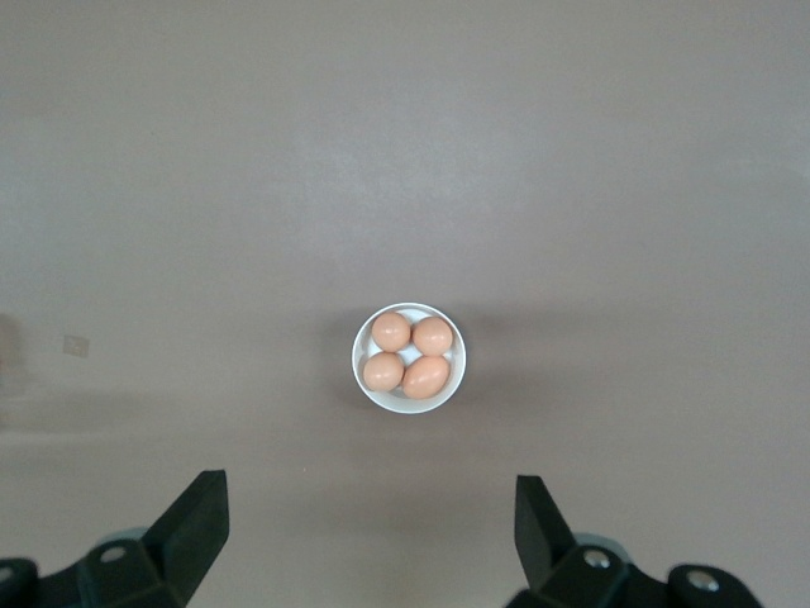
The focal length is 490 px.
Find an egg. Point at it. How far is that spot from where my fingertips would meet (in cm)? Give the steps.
Where the fingertips would meet: pixel (375, 484), depth ≈ 16.4 cm
Egg: pixel (428, 373), depth ≈ 51.0 cm
Forward = object depth − fingertip depth = 51.0 − 16.4 = 34.6 cm
Right of the fingertips ≈ 3.2 cm
Down from the fingertips ≈ 1.0 cm
Straight-line distance = √(forward² + right² + down²) = √(34.6² + 3.2² + 1.0²) = 34.8 cm
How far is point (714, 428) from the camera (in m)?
0.56
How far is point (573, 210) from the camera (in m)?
0.53
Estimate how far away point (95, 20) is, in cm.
51.7
